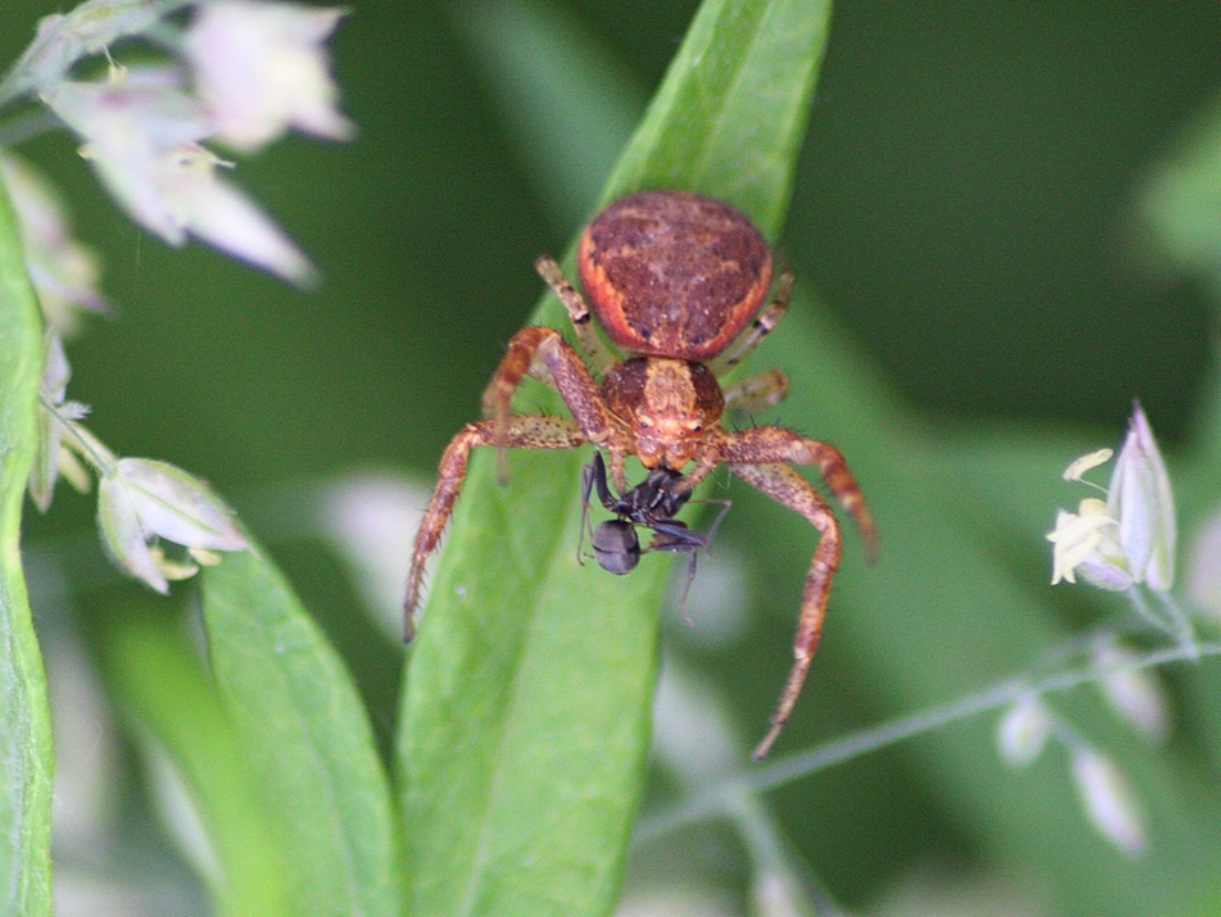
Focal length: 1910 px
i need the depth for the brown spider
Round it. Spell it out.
five centimetres

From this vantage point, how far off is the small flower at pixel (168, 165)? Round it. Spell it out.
five centimetres

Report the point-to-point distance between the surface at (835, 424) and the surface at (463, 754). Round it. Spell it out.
two centimetres

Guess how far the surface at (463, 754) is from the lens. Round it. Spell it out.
five centimetres

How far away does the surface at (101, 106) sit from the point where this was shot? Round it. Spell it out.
four centimetres

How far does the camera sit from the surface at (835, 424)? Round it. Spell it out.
six centimetres

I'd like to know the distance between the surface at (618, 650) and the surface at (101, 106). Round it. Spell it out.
two centimetres

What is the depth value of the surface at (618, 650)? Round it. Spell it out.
five centimetres

